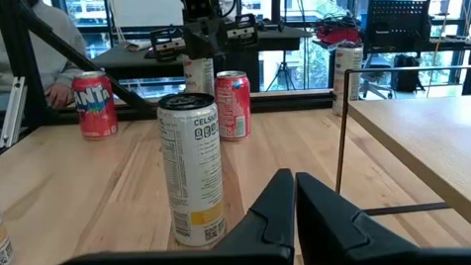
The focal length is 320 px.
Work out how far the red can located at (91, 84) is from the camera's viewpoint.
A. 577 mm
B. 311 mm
A

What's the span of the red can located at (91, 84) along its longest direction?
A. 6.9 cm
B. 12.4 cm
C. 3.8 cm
B

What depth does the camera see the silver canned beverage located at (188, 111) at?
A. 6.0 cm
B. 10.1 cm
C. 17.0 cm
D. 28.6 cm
D

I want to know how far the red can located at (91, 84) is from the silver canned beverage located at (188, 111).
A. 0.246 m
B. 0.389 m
B

